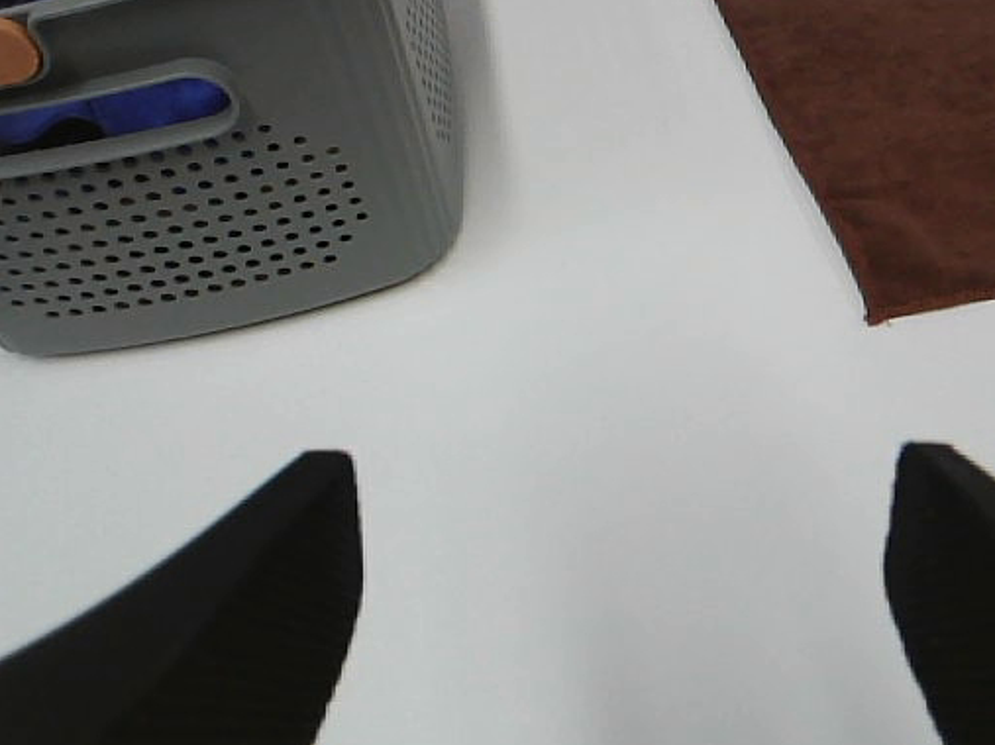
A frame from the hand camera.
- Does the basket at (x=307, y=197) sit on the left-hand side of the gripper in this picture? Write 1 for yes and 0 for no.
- 1
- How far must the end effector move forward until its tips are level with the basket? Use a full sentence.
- The remaining forward travel before the fingers are even with the basket is 11.6 inches.
